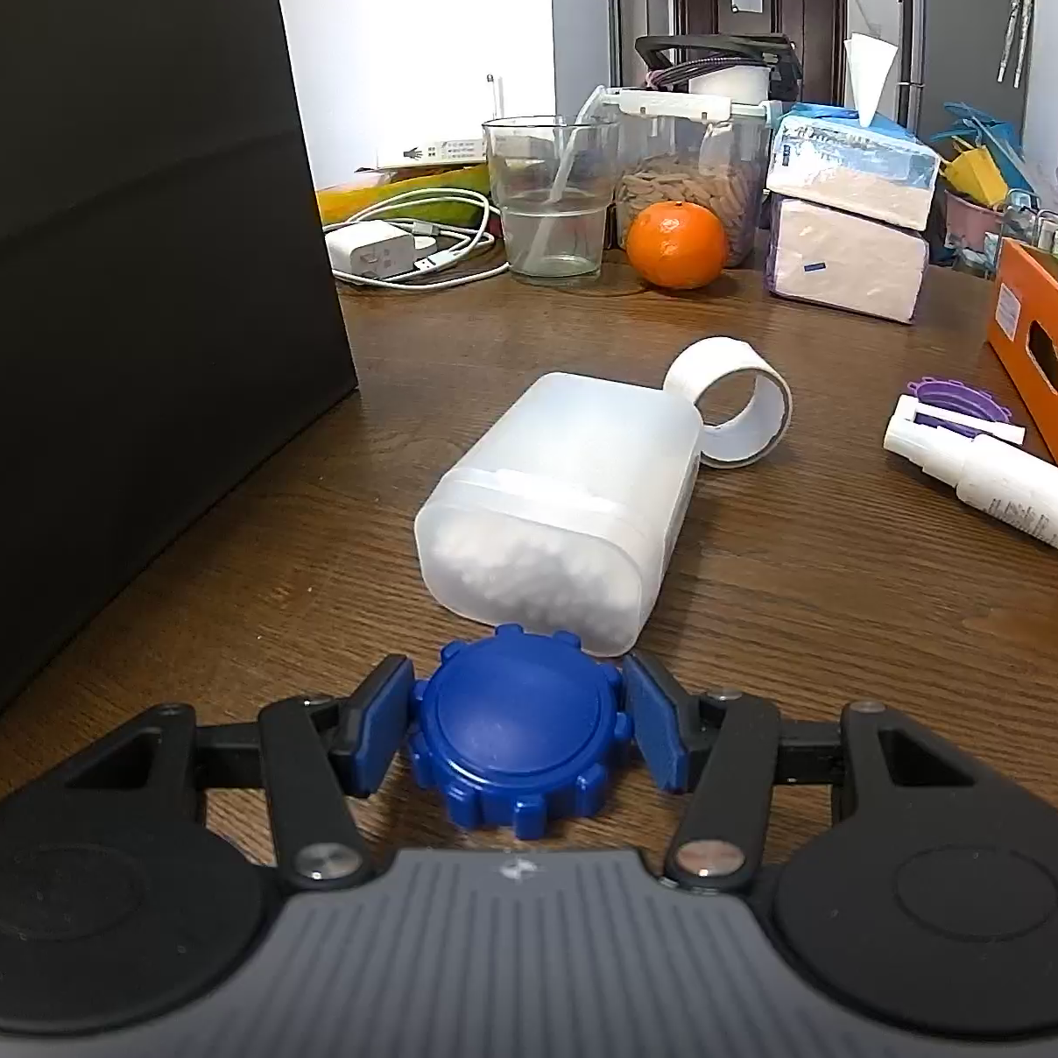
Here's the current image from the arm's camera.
> i want the translucent white bottle near x=1008, y=483 where the tall black box near x=84, y=310 is. how far left/right, up/down and forward/back in camera terms?
Options: left 32.4 cm / up 5.4 cm / back 2.8 cm | left 32.4 cm / down 5.4 cm / back 2.8 cm | right 32.4 cm / up 5.4 cm / back 2.8 cm | right 32.4 cm / down 5.4 cm / back 2.8 cm
left 32.4 cm / up 5.4 cm / back 2.8 cm
> Along the horizontal axis of the image, is the tall black box near x=84, y=310 left or right of the purple lid?
Options: right | left
left
> Compared with the blue ridged cap near x=522, y=725, is the tall black box near x=84, y=310 on the right or the left in the picture?
Options: right | left
left
> Hey, quick question: would the blue ridged cap near x=522, y=725 be narrow enough for the gripper if the fingers open to 2.6 cm?
Options: No | Yes
No
> With respect to the blue ridged cap near x=522, y=725, where is the purple lid in depth from the camera: closer or farther?
Options: farther | closer
farther
